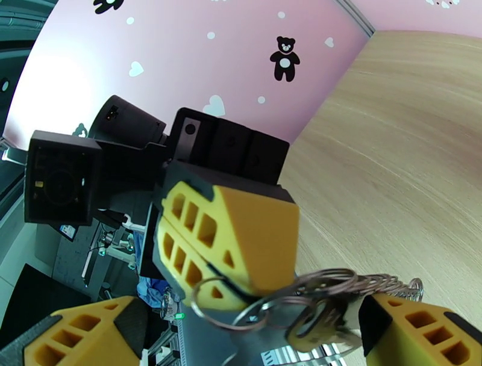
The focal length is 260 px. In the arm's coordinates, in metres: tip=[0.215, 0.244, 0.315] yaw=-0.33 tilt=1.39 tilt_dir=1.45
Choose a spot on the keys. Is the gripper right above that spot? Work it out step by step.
Keys: at (323, 325)
Where the gripper would land: (255, 315)
Gap right in the picture ≈ 0.023 m
Gap up in the picture ≈ -0.009 m
Picture right, in the arm's axes = (cos(yaw), sin(yaw)) = (cos(-0.33), sin(-0.33)) = (0.946, -0.324)
Picture up, in the arm's axes = (-sin(yaw), cos(yaw)) = (0.324, 0.946)
Move = gap right × picture right + gap up × picture up = 0.023 × (0.946, -0.324) + (-0.009) × (0.324, 0.946) = (0.019, -0.016) m
Goal = tip + move = (0.215, 0.244) + (0.019, -0.016) = (0.234, 0.228) m
Length of the move = √(0.019² + (-0.016)²) = 0.025 m
Lined up (within 0.02 m)? 0.025 ≥ 0.02, so no
